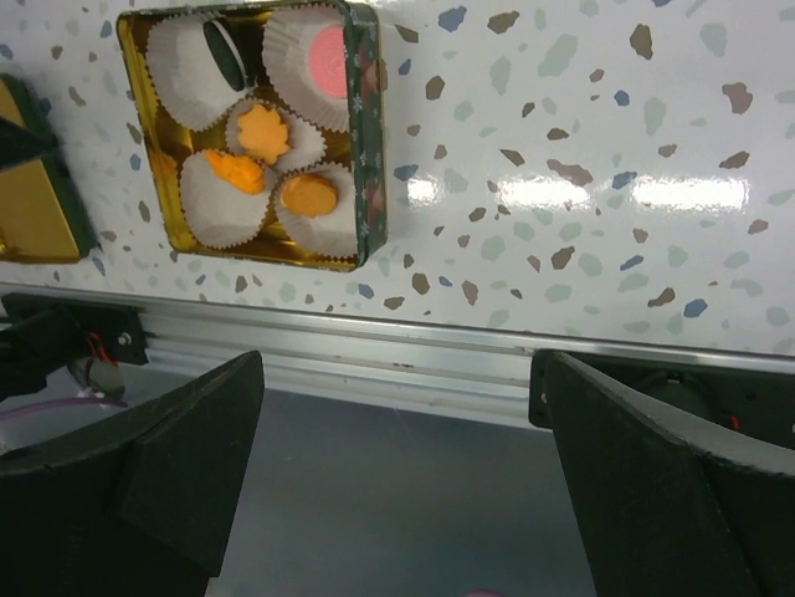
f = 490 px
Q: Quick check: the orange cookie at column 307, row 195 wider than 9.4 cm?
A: No.
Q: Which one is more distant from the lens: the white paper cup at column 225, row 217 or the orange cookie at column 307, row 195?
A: The white paper cup.
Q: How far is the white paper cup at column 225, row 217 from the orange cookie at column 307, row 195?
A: 9.8 cm.
